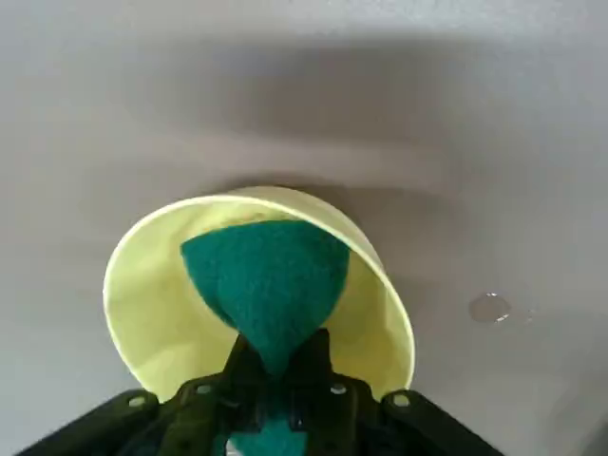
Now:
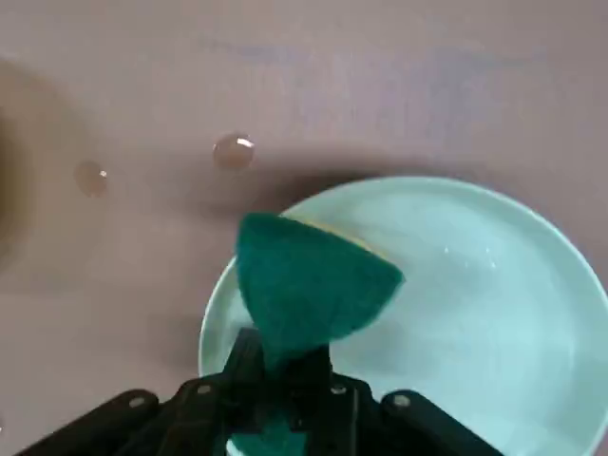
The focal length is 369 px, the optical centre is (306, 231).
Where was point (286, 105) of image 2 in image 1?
out of view
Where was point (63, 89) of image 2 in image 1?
[493, 226]
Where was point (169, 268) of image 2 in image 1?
[561, 392]
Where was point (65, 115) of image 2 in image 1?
[486, 251]
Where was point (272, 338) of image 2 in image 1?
moved
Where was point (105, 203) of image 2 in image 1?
[506, 333]
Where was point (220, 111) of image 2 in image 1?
out of view
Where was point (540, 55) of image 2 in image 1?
out of view
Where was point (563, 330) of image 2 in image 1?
out of view
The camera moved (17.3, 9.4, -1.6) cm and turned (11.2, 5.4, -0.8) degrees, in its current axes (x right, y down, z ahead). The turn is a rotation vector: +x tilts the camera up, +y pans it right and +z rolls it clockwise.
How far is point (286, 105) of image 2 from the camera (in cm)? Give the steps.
In image 1: out of view, so can't triangulate
Estimated depth ≈ 15.9 cm
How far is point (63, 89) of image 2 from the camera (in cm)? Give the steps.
In image 1: (493, 226)
Lens distortion: small
Corrected for the turn = (493, 226) rotated by (-11.2, -5.4, 0.8) degrees = (453, 300)
Disparity in x = 453 - 63 = 390 px
Pixels from centre = 453 - 306 = 147 px
Depth = (focal length · move right - pixels from centre · move ahead) / disparity = (369 · 17.3 - 147 · (-1.6)) / 390 = (6383.7 - (-235.2)) / 390 = 6618.9 / 390 = 17.0 cm
